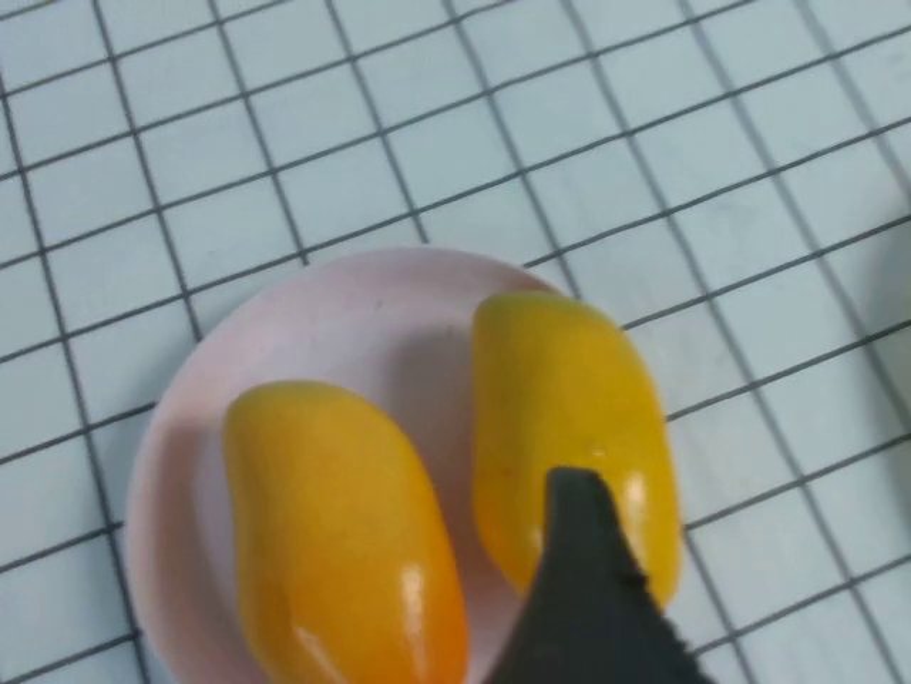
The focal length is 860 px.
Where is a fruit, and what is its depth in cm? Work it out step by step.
Pixel: (349, 594)
Edges: (237, 545), (443, 525)
Apparent size = √((443 − 237)² + (545 − 525)²) = 207 px
Real size ≈ 6.5 cm
Distance = focal length × real size / apparent size = 860 × 6.5 / 207 = 27.0 cm
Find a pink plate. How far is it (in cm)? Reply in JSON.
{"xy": [375, 324], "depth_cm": 34.0}
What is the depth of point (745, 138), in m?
0.370
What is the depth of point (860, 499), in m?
0.321
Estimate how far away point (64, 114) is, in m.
0.376
